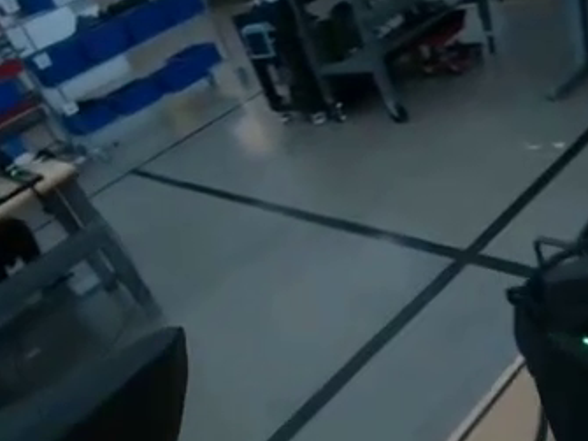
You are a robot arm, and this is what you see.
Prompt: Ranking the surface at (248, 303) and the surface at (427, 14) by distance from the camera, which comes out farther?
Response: It would be the surface at (427, 14).

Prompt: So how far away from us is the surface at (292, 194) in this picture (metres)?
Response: I'd say 3.50 meters.

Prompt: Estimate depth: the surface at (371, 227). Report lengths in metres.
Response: About 2.81 meters.

